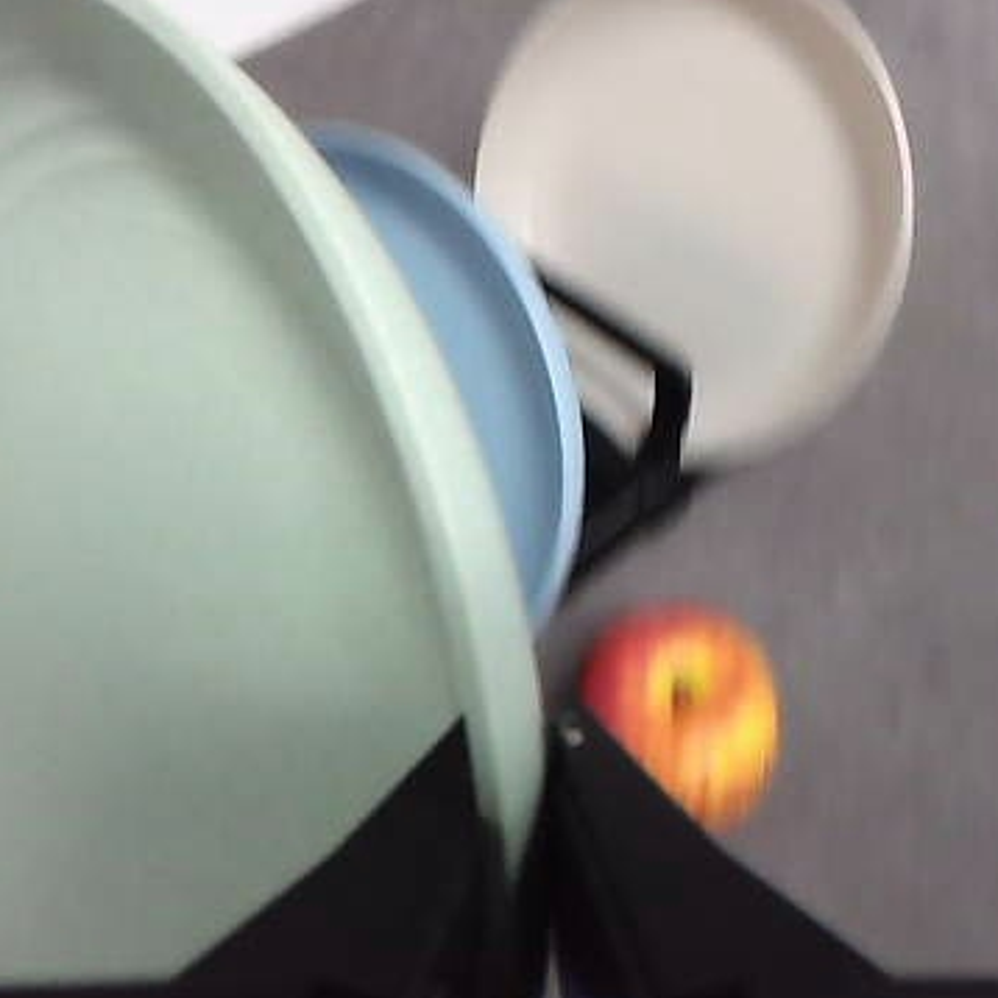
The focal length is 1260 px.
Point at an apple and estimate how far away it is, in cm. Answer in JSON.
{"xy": [681, 684], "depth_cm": 41.0}
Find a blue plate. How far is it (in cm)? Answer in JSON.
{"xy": [478, 288], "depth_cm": 39.6}
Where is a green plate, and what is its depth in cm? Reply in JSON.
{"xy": [110, 578], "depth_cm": 17.6}
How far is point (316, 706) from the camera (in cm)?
15.1
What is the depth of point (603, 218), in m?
0.54
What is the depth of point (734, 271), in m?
0.51
